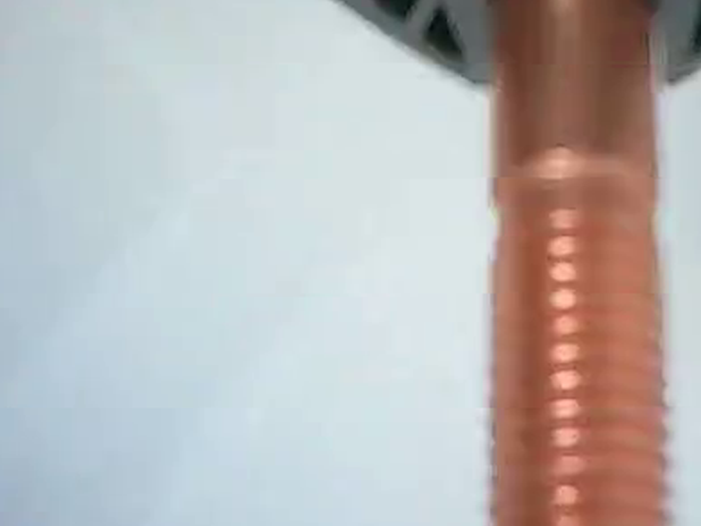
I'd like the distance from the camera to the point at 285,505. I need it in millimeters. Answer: Around 222 mm.
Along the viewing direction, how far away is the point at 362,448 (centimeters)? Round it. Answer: The camera is 21 cm from the point at 362,448.
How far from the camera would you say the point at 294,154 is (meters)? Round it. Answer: 0.18 m or so.
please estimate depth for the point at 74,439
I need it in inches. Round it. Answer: Maybe 9 in.
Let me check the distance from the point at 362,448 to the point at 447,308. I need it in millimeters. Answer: About 45 mm, straight-line.
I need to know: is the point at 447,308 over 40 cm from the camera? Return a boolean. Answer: false
